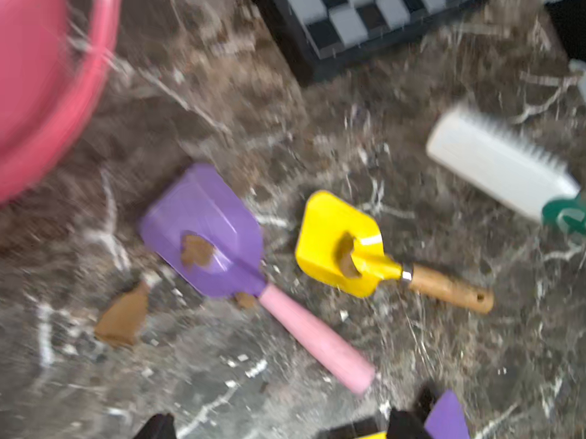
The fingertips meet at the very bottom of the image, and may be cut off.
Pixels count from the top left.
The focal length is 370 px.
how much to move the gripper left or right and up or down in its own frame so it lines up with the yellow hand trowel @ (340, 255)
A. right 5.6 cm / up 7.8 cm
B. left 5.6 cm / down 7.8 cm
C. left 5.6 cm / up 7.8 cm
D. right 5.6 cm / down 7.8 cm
D. right 5.6 cm / down 7.8 cm
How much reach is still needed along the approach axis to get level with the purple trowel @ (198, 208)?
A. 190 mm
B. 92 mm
A. 190 mm
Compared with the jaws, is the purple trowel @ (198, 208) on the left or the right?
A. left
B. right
A. left
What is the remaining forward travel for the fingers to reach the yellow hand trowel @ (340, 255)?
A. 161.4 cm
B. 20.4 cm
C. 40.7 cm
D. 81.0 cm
B. 20.4 cm
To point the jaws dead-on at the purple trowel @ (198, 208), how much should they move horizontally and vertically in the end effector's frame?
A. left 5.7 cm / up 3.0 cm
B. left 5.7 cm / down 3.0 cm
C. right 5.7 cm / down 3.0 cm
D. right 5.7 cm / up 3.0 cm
B. left 5.7 cm / down 3.0 cm
